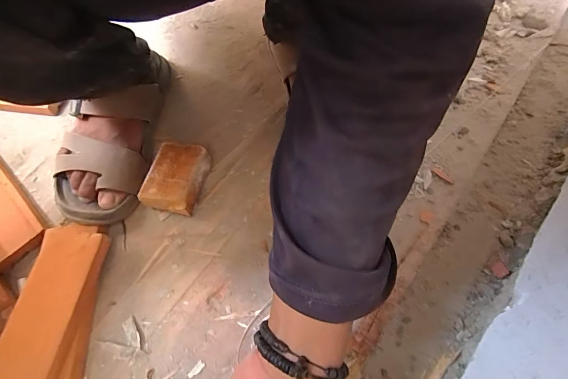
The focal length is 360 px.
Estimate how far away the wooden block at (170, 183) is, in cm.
41.5
